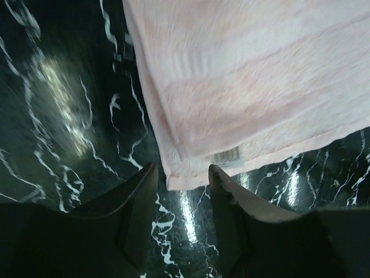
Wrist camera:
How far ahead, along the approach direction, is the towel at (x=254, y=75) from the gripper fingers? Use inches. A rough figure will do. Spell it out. Three inches
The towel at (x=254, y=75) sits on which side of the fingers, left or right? Right
